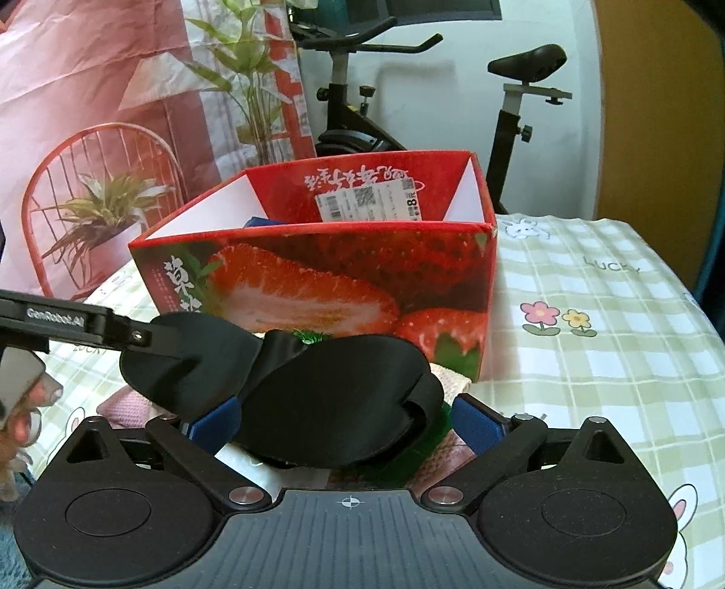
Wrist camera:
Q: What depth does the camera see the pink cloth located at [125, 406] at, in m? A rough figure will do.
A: Roughly 0.23 meters
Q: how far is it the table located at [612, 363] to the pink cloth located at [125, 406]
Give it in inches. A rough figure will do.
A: Roughly 16 inches
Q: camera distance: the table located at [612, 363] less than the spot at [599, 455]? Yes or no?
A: No
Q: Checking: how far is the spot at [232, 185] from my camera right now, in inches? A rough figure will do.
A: Roughly 16 inches
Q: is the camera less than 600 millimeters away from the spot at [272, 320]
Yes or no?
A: Yes
